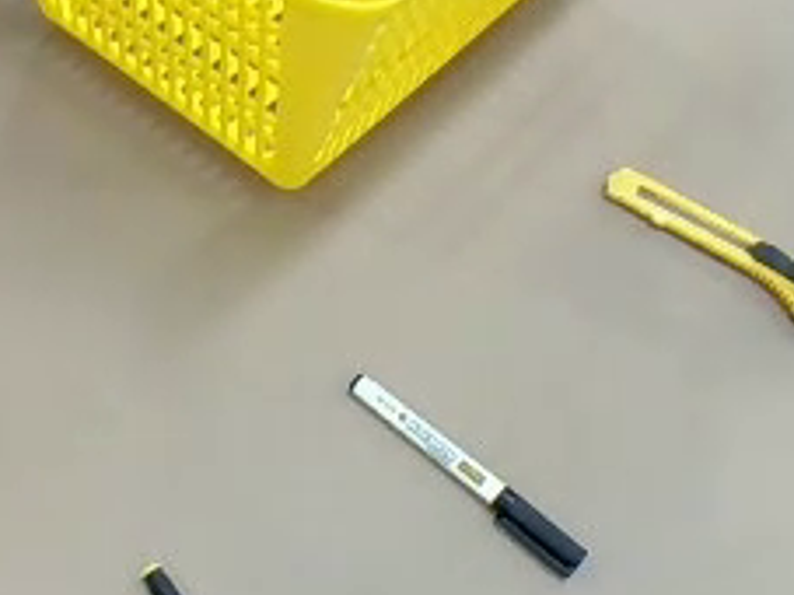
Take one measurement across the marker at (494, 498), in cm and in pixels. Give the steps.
True size: about 13.7 cm
Edges: (353, 380), (576, 566)
Size in pixels = sqrt((576 - 353)^2 + (566 - 380)^2) = 290 px
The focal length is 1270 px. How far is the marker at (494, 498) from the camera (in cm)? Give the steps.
Depth = focal length * true size / size in pixels = 1270 * 13.7 / 290 = 60.0 cm
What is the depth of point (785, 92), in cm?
73.1
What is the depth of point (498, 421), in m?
0.604
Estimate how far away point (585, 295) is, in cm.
64.3
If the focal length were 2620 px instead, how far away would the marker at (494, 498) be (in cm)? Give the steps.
Depth = focal length * true size / size in pixels = 2620 * 13.7 / 290 = 123.8 cm
